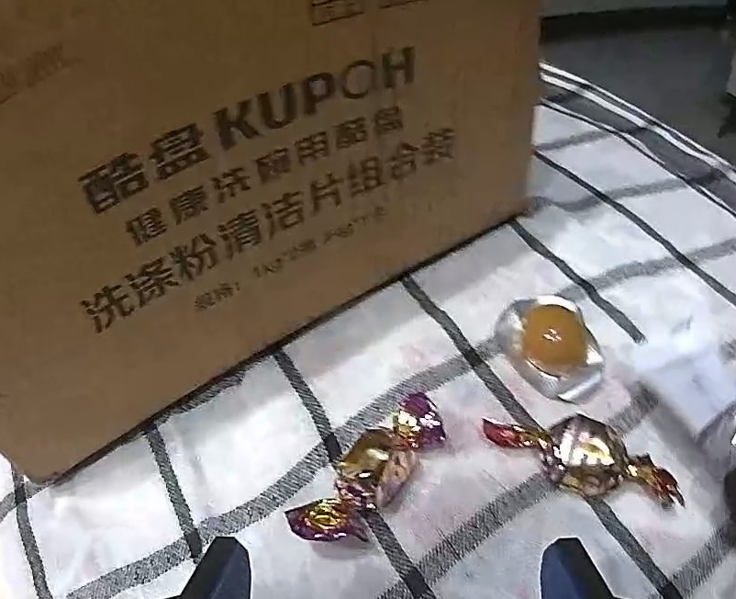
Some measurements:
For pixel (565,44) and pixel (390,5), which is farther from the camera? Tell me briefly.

For pixel (565,44) versus pixel (390,5), the deeper object is pixel (565,44).

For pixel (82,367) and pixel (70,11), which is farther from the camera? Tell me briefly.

For pixel (82,367) versus pixel (70,11), the deeper object is pixel (82,367).

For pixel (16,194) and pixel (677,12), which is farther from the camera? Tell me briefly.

For pixel (16,194) versus pixel (677,12), the deeper object is pixel (677,12).

